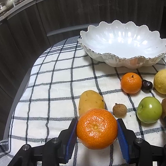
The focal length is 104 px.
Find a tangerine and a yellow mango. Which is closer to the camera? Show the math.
Tangerine: at (97, 128), depth ≈ 9.5 cm
Yellow mango: at (90, 100), depth ≈ 18.3 cm
Depths: 9.5 < 18.3
Closer: tangerine
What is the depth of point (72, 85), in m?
0.25
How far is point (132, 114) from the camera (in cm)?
19.4
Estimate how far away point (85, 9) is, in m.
0.58
